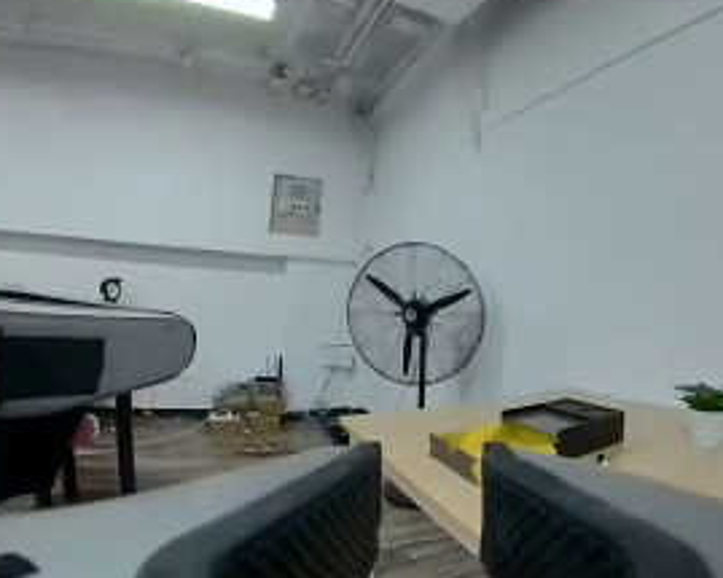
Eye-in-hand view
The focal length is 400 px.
Q: Next: the spot at pixel (404,270) or the spot at pixel (334,426), which is closer to the camera? Answer in a sentence.
A: The spot at pixel (404,270) is in front.
Q: the spot at pixel (106,92) or the plant nearer to camera
Answer in a sentence. It may not be in the frame, in which case answer 'None'.
A: That would be the plant.
Q: Of the spot at pixel (544,9) and the spot at pixel (334,38), which has the smaller depth? Answer in a sentence.
A: Pretty sure it's the spot at pixel (544,9).
